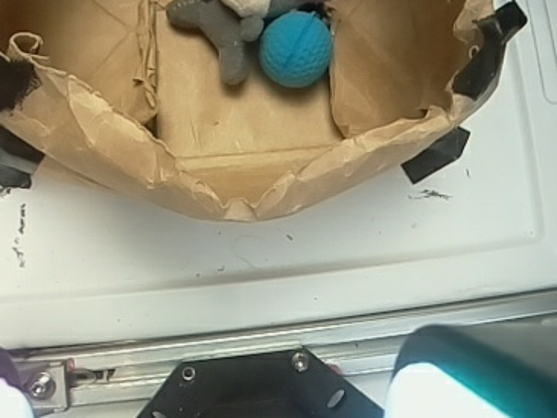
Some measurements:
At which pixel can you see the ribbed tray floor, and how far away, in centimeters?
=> I don't see any ribbed tray floor in this image.
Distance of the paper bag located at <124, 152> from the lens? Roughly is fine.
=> Close to 16 centimeters.
